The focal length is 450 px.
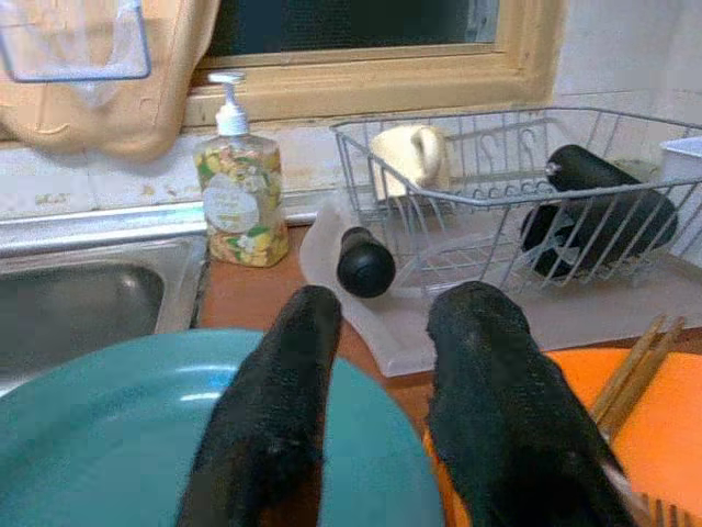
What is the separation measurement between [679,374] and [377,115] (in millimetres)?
427

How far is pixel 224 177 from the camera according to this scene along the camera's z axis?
1.367ft

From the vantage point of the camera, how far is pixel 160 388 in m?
0.264

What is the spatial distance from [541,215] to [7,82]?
54.6 centimetres

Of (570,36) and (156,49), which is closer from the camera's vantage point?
(156,49)

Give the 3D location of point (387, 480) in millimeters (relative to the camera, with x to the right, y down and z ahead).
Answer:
(17, 103, 202)

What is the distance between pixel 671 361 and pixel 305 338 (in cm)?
22.5

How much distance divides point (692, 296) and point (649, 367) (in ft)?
0.661

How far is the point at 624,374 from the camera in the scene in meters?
0.211

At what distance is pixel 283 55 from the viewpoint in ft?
1.837

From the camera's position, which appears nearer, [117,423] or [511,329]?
[511,329]

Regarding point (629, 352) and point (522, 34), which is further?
point (522, 34)

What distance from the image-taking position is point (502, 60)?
58.5 centimetres

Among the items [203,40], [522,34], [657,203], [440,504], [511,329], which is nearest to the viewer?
[511,329]

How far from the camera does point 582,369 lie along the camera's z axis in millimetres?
225

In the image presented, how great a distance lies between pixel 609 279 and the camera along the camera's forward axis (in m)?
0.384

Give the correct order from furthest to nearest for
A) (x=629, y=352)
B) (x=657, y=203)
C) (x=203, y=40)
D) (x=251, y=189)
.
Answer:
(x=203, y=40)
(x=251, y=189)
(x=657, y=203)
(x=629, y=352)

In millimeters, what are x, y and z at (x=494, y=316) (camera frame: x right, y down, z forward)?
(27, 11, 83)

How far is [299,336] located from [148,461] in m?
0.203

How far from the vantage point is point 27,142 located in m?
0.483

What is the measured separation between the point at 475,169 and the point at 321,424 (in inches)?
22.15

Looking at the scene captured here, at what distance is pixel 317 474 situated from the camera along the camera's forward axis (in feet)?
0.198

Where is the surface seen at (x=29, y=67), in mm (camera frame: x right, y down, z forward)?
(-307, -181, 420)
